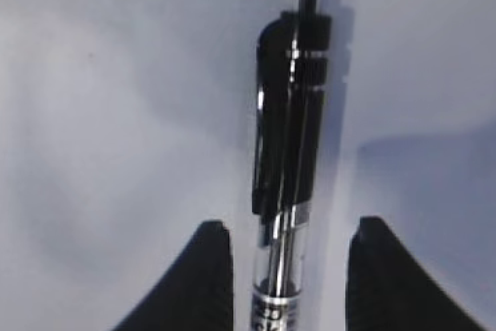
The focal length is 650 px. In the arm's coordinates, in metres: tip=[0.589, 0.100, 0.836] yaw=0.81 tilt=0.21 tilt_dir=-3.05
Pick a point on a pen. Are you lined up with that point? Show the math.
Pen: at (288, 206)
Going straight down, the gripper lands at: (299, 184)
Error right in the image ~ -0.002 m
Error up in the image ~ -0.005 m
Image right, in the arm's axes = (cos(yaw), sin(yaw)) = (cos(0.81), sin(0.81)) = (0.689, 0.724)
Image up, in the arm's axes = (-sin(yaw), cos(yaw)) = (-0.724, 0.689)
Move = error right * image right + error up * image up = -0.002 * (0.689, 0.724) + (-0.005) * (-0.724, 0.689) = (0.002, -0.005) m
Target = tip + move = (0.589, 0.100) + (0.002, -0.005) = (0.591, 0.095) m
Length of the move = sqrt(0.002**2 + (-0.005)**2) = 0.005 m
Lined up (within 0.02 m)? 0.005 < 0.02, so yes
